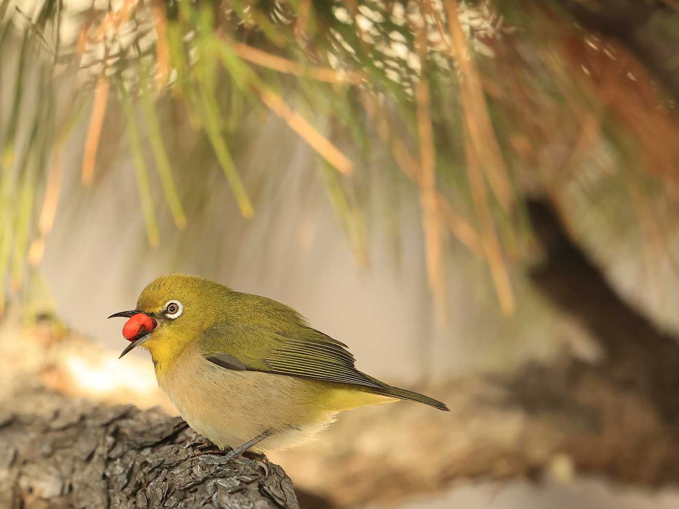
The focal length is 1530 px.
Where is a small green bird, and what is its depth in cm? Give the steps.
Position in the image: (247, 364)
Edge pixels: (113, 314), (445, 408)
Span in the image = √((445 − 113)² + (408 − 314)²) = 345 px
Actual span ≈ 10.0 cm
Depth = focal length × actual span / span in the image = 1530 × 10.0 / 345 = 44.3 cm
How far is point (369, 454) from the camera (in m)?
0.553
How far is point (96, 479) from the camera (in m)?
0.436
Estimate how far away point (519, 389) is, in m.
0.573
